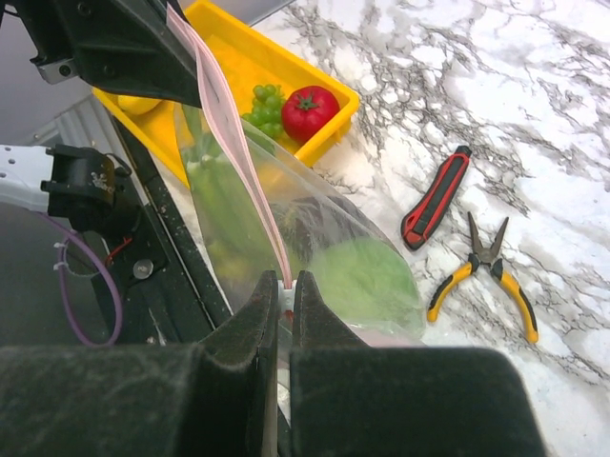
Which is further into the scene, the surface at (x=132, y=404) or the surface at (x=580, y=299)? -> The surface at (x=580, y=299).
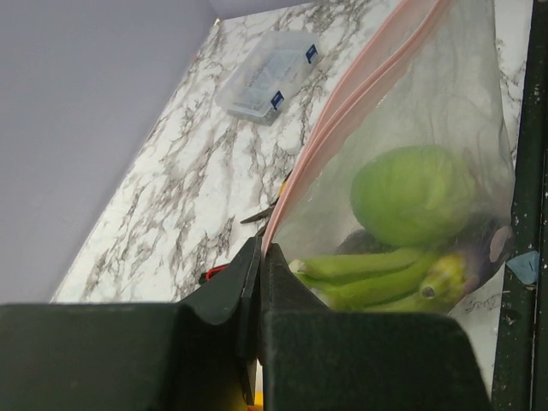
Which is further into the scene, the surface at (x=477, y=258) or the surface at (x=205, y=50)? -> The surface at (x=205, y=50).
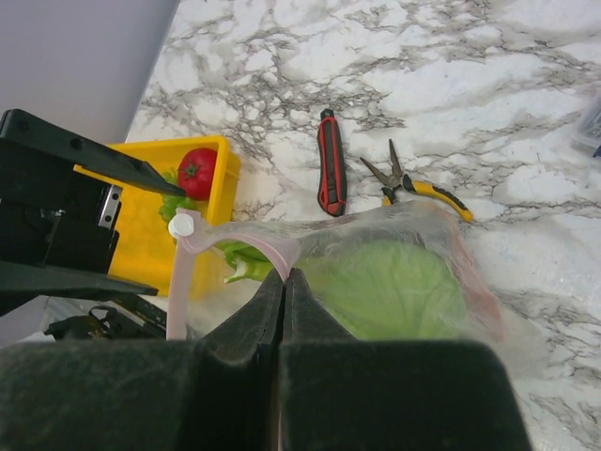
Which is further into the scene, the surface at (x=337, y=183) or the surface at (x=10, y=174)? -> The surface at (x=337, y=183).
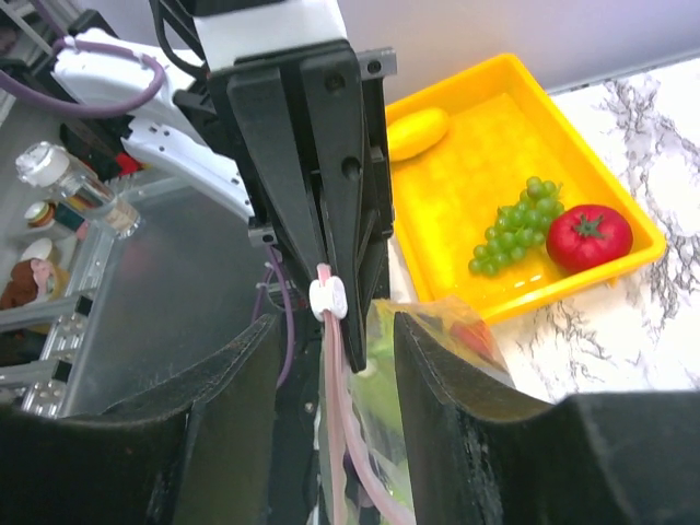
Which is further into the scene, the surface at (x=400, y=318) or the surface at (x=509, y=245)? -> The surface at (x=509, y=245).
